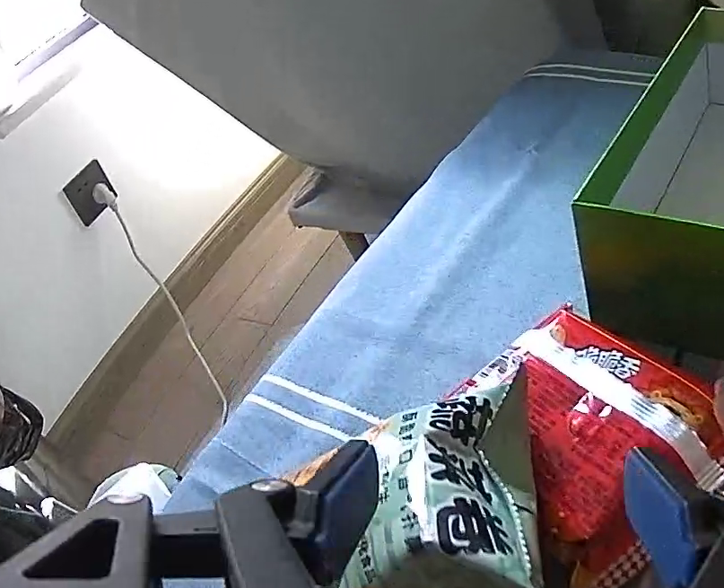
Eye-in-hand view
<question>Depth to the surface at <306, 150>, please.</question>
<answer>938mm.</answer>
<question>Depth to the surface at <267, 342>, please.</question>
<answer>1133mm.</answer>
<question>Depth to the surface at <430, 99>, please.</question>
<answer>684mm.</answer>
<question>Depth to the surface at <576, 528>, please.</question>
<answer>193mm.</answer>
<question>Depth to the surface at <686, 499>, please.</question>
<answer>87mm.</answer>
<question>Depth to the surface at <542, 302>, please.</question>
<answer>292mm.</answer>
